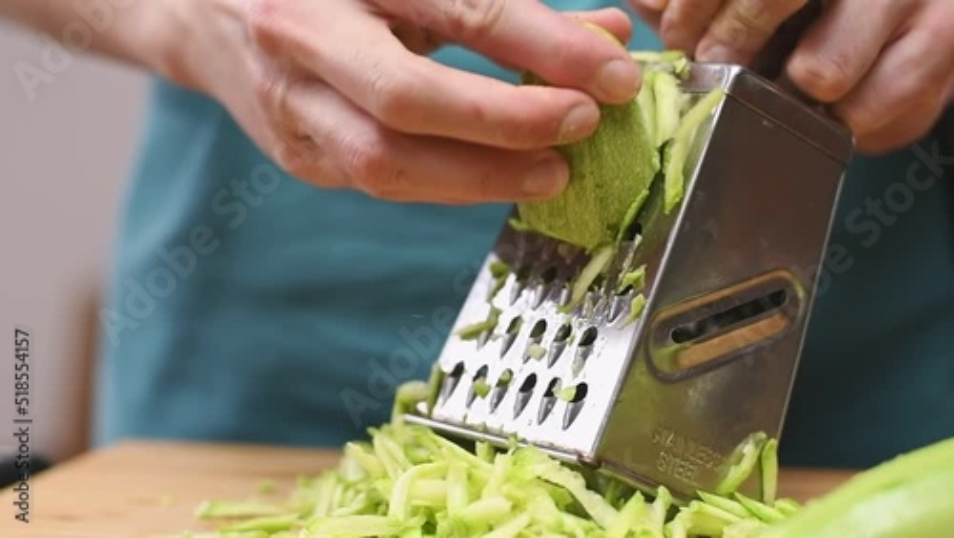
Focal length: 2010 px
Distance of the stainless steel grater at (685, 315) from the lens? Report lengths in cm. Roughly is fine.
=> It's about 76 centimetres away.
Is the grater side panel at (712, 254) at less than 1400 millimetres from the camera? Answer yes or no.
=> Yes.
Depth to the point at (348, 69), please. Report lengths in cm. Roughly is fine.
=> Its depth is about 73 centimetres.
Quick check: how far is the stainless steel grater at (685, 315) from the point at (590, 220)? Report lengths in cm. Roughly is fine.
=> roughly 5 centimetres
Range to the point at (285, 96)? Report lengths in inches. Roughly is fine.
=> It's roughly 31 inches from the lens.
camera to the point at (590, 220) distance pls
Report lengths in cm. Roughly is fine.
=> Close to 76 centimetres.
